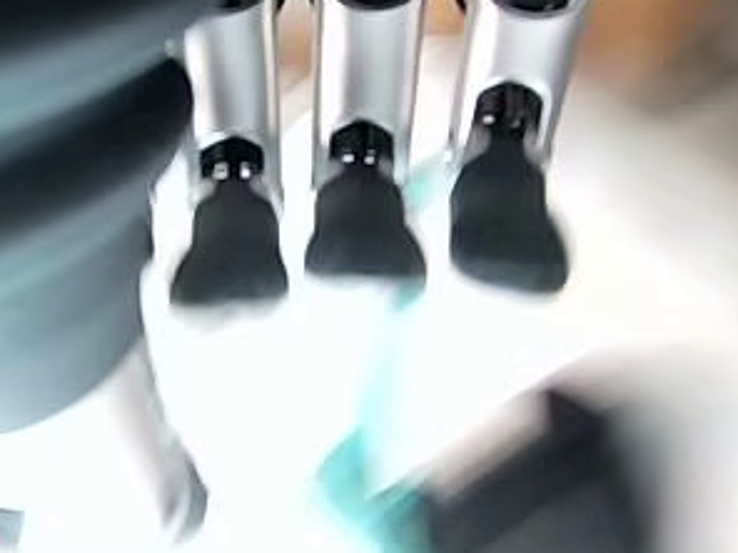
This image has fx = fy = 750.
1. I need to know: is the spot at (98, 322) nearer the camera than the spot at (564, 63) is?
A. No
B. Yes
B.
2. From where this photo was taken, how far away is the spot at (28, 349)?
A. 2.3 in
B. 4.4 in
B.
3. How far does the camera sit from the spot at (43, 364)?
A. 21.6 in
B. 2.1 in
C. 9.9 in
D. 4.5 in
D.
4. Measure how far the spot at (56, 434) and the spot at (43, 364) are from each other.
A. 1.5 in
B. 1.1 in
A.
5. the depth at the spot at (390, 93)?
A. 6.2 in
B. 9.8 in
A.
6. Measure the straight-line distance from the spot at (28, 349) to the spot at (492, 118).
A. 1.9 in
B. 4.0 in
B.
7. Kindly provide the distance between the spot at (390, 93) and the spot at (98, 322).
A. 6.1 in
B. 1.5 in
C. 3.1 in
C.
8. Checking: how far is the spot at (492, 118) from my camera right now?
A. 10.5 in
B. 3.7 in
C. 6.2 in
C.
